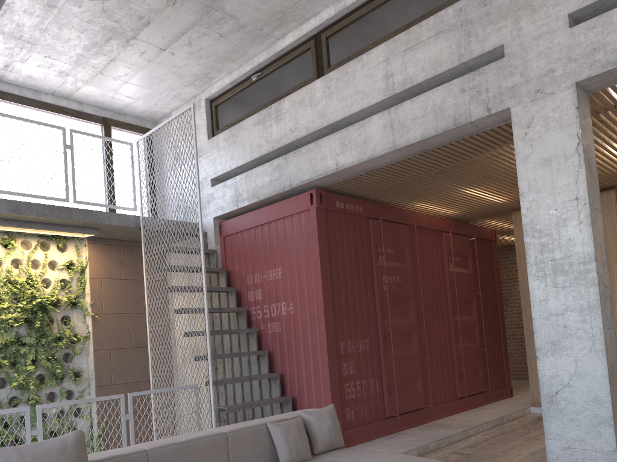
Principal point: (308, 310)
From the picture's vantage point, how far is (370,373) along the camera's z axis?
674 cm

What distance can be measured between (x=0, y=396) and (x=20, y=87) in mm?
4107

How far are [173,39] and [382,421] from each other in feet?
17.6

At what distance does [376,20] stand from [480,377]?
5.67m

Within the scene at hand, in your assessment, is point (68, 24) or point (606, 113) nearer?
point (606, 113)

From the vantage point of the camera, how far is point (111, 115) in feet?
26.3

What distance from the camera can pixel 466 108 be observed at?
15.7 ft

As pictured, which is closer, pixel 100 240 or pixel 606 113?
pixel 606 113

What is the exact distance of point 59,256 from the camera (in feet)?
23.8

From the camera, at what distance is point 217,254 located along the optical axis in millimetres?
7499

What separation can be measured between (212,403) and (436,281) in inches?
160

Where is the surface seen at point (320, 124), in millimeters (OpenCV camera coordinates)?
(141, -2135, 6047)

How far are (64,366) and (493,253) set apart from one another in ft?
24.1

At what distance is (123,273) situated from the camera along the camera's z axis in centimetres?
770

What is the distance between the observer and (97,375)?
7.29 meters

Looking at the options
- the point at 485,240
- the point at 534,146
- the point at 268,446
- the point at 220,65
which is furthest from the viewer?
the point at 485,240

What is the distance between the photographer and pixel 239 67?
7061 millimetres

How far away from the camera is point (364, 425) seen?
6538 mm

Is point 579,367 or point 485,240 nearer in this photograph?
point 579,367

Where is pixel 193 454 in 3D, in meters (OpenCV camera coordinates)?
(-0.77, 0.97, 3.55)

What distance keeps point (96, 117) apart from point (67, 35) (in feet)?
6.05

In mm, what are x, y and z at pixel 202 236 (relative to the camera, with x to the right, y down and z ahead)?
(-1207, -846, 5998)

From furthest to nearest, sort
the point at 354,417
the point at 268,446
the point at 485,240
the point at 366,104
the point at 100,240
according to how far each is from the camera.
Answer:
the point at 485,240 > the point at 100,240 > the point at 354,417 > the point at 366,104 > the point at 268,446
